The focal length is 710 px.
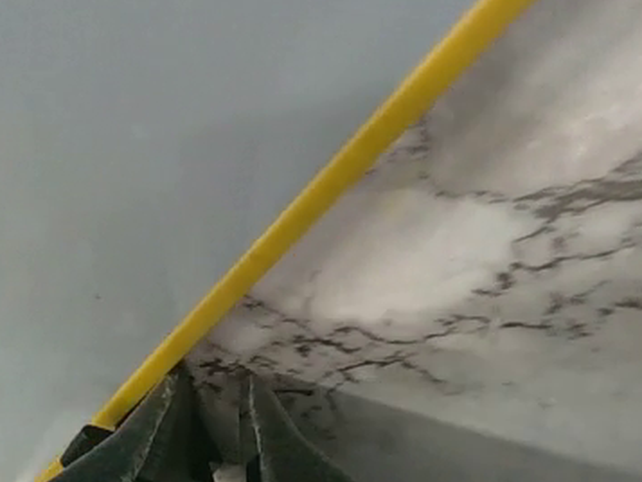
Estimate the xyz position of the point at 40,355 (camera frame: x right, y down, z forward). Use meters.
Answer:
(-0.071, 0.029, 0.170)

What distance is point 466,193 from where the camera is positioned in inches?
4.68

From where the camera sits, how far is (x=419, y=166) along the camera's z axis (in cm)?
12.4

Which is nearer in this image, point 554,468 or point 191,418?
point 554,468

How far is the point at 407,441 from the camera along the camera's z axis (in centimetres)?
12.7

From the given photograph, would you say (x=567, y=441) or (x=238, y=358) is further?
(x=238, y=358)

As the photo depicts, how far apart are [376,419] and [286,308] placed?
0.096 ft

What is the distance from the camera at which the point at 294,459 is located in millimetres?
99

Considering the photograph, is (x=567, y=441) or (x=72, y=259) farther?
(x=72, y=259)

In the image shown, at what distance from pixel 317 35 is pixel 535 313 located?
62 mm

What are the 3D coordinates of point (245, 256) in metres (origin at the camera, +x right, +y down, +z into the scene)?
(-0.015, 0.003, 0.142)

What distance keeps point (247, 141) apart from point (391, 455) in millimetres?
67

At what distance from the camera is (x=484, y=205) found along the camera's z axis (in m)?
0.117

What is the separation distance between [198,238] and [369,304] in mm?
41

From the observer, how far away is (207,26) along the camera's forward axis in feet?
0.451

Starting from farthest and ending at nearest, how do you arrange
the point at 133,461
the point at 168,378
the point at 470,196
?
1. the point at 168,378
2. the point at 470,196
3. the point at 133,461

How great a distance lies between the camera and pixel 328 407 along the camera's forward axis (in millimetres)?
139

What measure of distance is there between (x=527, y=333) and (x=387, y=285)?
0.027m

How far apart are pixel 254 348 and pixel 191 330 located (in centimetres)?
1.5

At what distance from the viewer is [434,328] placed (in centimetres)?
12.4

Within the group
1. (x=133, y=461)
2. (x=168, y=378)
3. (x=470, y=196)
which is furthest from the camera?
(x=168, y=378)

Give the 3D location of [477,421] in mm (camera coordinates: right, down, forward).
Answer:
(26, 30, 119)

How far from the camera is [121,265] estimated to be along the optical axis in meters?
0.158
